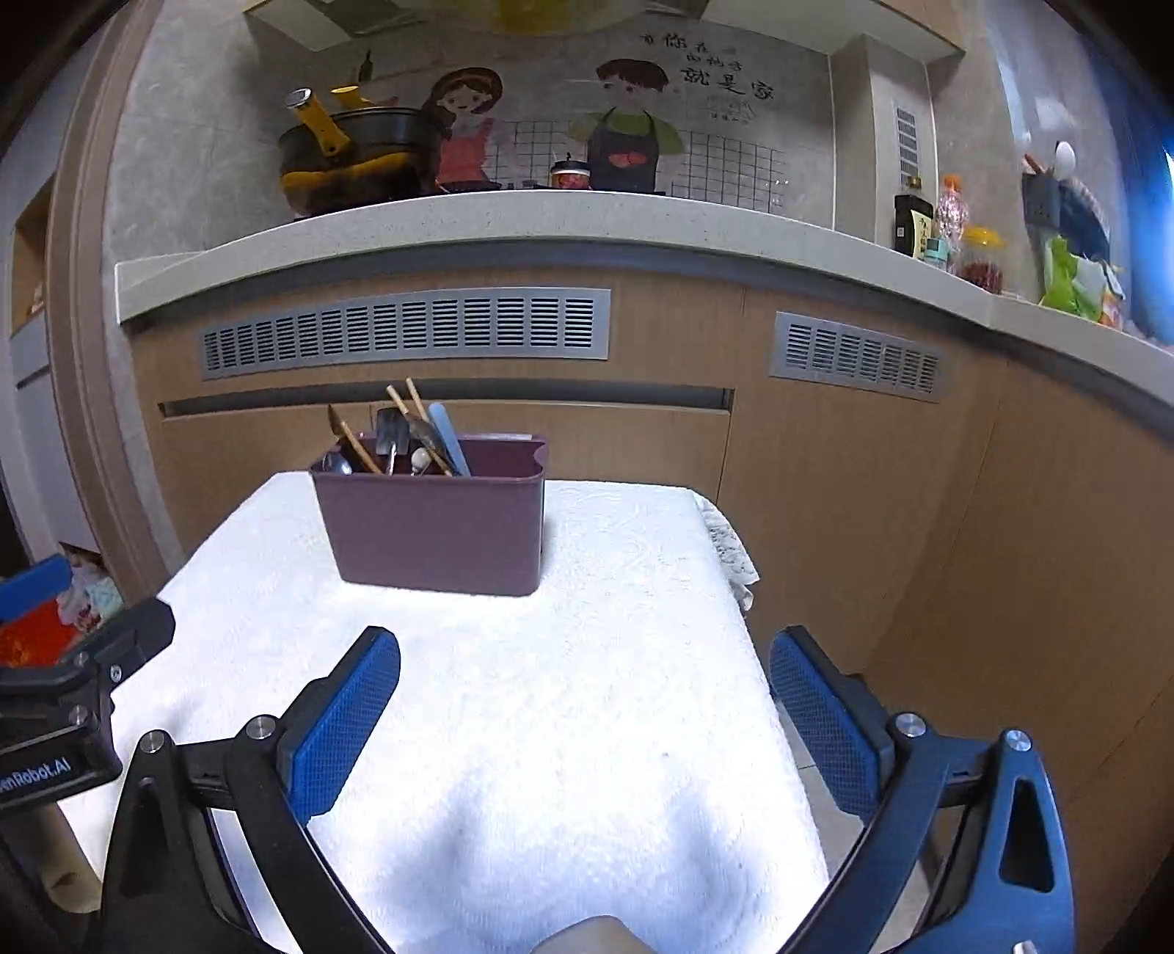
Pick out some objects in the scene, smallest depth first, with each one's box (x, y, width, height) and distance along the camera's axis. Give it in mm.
1. purple plastic bin: [310, 437, 237, 159], 322 mm
2. metal spoon: [319, 450, 35, 25], 332 mm
3. blue-handled utensil: [429, 402, 42, 74], 354 mm
4. black wok: [278, 106, 171, 109], 505 mm
5. dark sauce bottle: [894, 176, 40, 82], 590 mm
6. red jar: [550, 154, 41, 36], 756 mm

